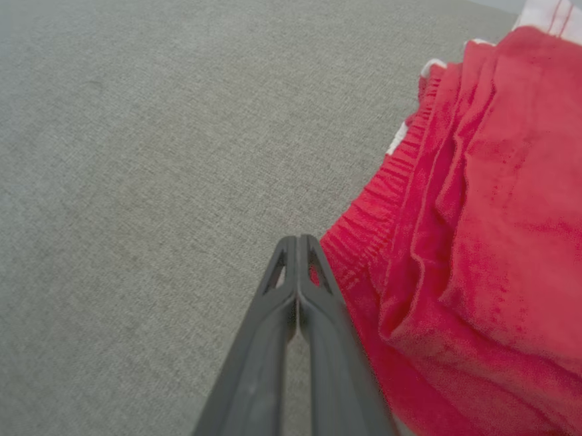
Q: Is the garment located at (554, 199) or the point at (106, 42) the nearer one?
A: garment located at (554, 199)
